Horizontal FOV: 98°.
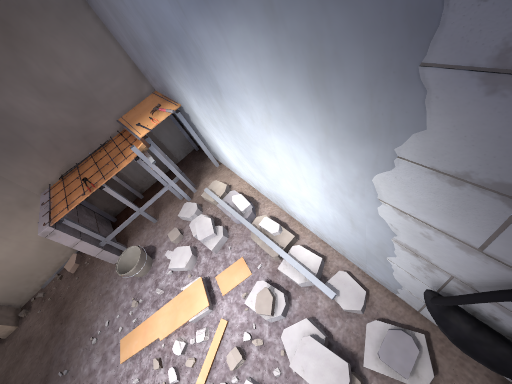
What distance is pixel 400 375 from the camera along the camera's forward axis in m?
0.934

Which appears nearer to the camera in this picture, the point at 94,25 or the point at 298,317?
the point at 298,317

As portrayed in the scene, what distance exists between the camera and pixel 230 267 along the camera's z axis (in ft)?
5.217

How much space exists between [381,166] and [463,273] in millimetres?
381

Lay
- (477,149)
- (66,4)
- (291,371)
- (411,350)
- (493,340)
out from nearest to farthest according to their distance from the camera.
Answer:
1. (477,149)
2. (493,340)
3. (411,350)
4. (291,371)
5. (66,4)

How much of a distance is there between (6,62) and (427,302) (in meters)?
2.704

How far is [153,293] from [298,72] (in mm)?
1830

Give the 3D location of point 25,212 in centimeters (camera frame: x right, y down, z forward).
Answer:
(-202.4, 18.0, 196.5)

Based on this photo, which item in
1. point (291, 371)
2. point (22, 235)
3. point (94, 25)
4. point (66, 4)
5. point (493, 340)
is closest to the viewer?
point (493, 340)

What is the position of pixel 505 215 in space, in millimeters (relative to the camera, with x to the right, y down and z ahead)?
(432, 41, 387)

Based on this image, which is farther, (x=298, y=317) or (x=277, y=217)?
(x=277, y=217)

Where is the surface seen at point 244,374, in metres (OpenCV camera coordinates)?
(-0.062, 0.981, 1.203)

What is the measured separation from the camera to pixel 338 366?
977 millimetres

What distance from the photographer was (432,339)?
3.324 ft

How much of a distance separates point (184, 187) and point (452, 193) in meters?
2.202

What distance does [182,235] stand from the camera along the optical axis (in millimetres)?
1923

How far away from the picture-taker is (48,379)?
163.2 centimetres

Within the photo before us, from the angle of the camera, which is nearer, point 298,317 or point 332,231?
point 332,231

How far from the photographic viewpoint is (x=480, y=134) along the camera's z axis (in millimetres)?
325

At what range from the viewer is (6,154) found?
5.720 feet

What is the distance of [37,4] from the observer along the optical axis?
1499 millimetres

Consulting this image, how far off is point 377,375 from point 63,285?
8.749 ft

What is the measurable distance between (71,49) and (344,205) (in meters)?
2.229
